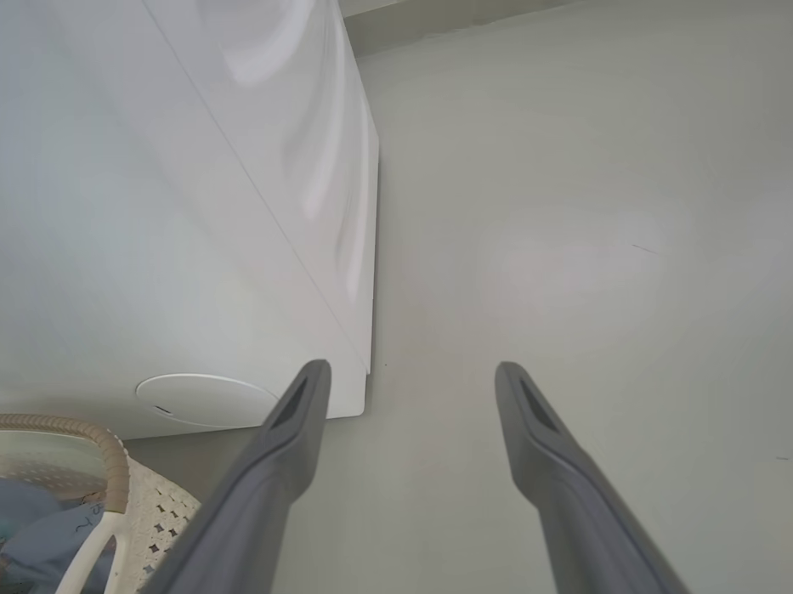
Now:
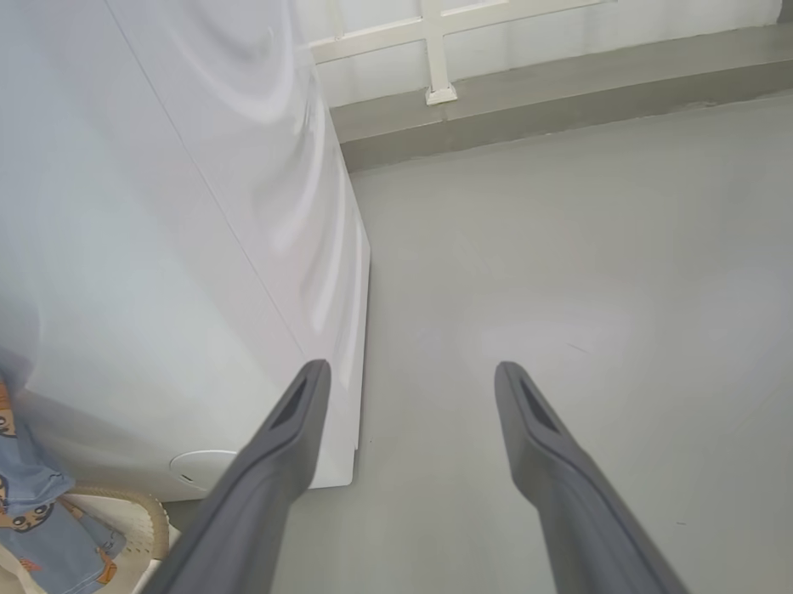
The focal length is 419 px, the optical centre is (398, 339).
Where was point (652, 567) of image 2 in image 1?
on the gripper
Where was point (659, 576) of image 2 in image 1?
on the gripper
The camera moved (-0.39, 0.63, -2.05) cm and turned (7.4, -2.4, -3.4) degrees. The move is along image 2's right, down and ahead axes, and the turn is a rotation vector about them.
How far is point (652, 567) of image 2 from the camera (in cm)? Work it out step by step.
Same point in image 1: it moves with the camera, so can't triangulate
Estimated depth ≈ 5.9 cm
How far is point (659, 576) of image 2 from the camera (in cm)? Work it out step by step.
Same point in image 1: it moves with the camera, so can't triangulate
Estimated depth ≈ 5.8 cm
